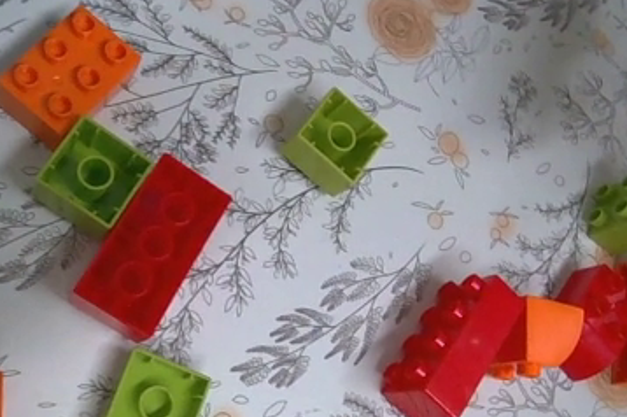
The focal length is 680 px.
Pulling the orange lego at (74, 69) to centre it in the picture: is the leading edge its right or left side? Right.
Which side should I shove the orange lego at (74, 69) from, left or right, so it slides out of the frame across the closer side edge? Right.
